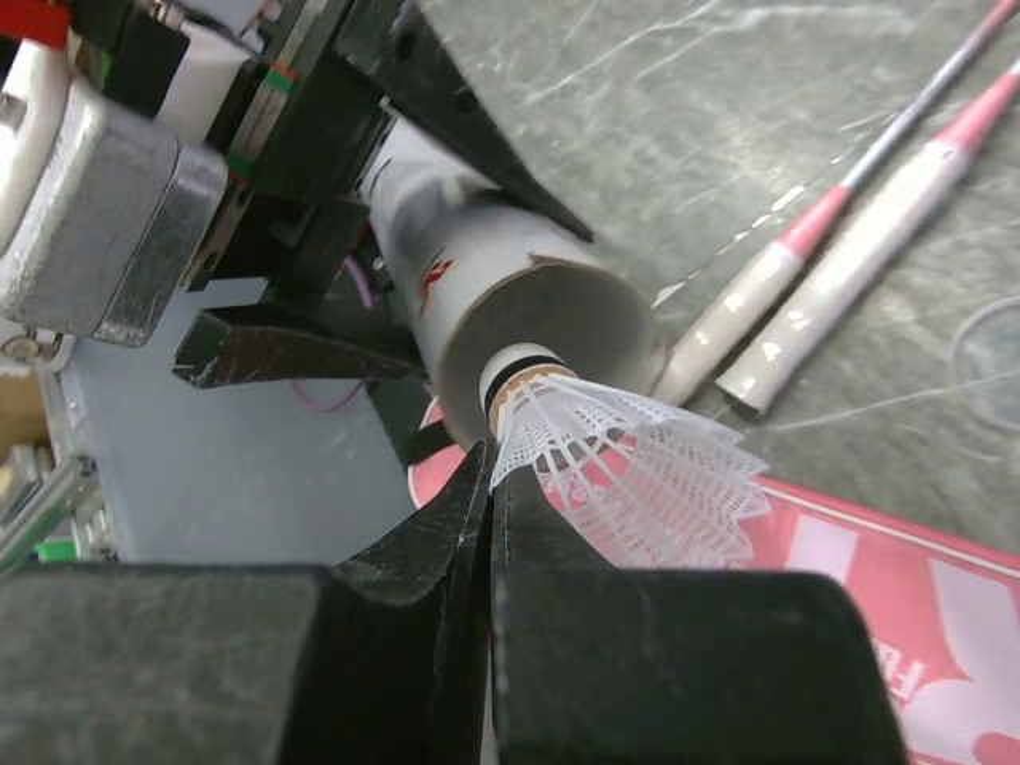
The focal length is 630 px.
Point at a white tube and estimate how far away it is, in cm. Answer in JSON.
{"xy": [883, 227], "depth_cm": 31.8}
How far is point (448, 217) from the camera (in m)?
0.21
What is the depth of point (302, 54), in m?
0.15
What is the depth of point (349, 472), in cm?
51.1
